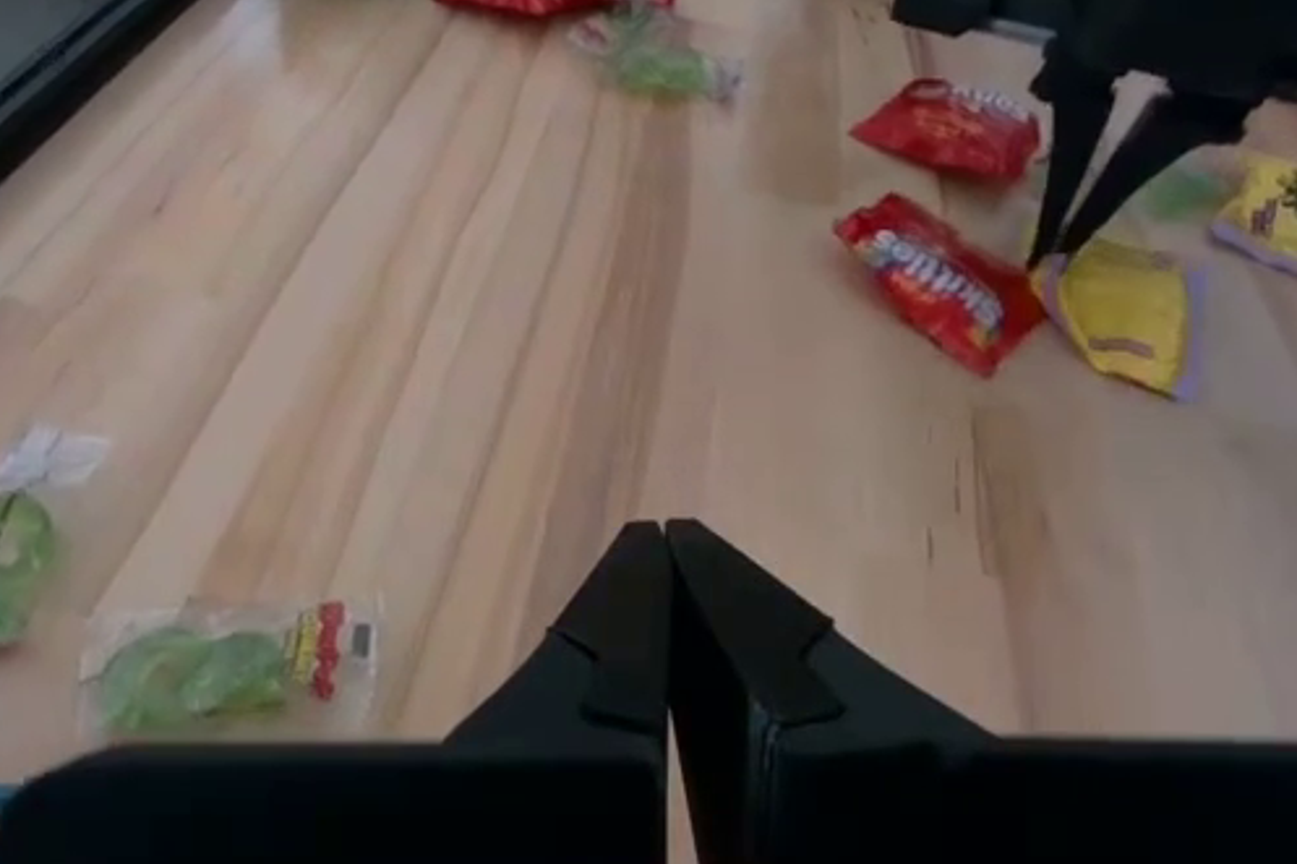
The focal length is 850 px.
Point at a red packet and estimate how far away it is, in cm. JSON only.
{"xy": [964, 298], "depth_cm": 32.4}
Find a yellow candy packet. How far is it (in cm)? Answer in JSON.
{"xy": [1120, 293], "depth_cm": 33.4}
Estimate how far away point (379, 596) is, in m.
0.239
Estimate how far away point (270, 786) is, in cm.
3.6
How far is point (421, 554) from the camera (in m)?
0.247
